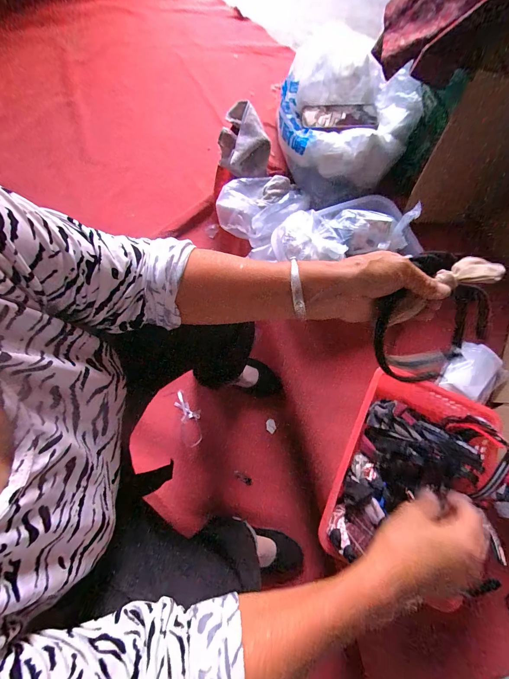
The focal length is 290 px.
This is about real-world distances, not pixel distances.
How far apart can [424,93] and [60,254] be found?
0.79m

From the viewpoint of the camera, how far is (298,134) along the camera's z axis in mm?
628

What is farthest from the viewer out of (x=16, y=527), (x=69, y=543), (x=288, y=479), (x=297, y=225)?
(x=288, y=479)

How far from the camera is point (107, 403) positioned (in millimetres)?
297

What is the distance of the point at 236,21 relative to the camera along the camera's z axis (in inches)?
47.09

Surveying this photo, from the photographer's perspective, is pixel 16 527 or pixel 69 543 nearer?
pixel 16 527

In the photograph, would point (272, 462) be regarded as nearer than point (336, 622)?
No

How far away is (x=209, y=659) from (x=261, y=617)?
48 millimetres

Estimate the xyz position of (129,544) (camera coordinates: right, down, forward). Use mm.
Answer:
(-144, 236, 339)

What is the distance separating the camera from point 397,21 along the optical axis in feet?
1.88

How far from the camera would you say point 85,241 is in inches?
9.66

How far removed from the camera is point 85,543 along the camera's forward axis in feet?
0.84

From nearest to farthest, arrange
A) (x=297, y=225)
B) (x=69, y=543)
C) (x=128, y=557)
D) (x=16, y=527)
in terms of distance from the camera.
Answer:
(x=16, y=527)
(x=69, y=543)
(x=128, y=557)
(x=297, y=225)

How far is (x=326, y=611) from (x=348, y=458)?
0.28m

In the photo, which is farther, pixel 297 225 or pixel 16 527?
pixel 297 225

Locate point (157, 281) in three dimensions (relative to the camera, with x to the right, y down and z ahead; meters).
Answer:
(-0.095, -0.057, 0.289)

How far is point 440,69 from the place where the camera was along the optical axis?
58.5cm

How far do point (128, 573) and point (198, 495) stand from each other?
1.348ft

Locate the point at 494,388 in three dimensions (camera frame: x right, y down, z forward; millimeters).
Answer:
(479, 98, 588)

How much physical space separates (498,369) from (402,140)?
1.711 feet

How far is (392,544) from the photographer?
263 millimetres

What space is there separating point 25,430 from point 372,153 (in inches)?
29.79

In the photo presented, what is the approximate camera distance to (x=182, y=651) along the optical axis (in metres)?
0.23
